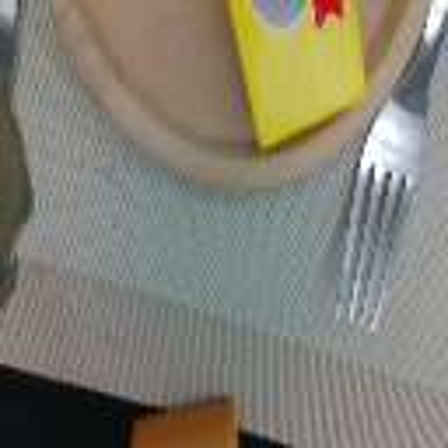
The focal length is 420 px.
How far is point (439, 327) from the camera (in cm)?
18.4
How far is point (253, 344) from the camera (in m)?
0.192
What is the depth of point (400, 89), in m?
0.149
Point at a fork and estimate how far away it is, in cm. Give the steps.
Location: (376, 218)
Endpoints: (361, 151), (419, 167)
Span in the image = √((419 − 361)² + (167 − 151)²) = 60 px
Real span ≈ 2.2 cm
Depth = focal length × real span ÷ span in the image = 420 × 2.2 ÷ 60 = 15.4 cm
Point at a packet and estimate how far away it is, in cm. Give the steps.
Location: (302, 68)
Endpoints: (246, 75), (359, 52)
Span in the image = √((359 − 246)² + (75 − 52)²) = 115 px
Real span ≈ 3.3 cm
Depth = focal length × real span ÷ span in the image = 420 × 3.3 ÷ 115 = 12.1 cm
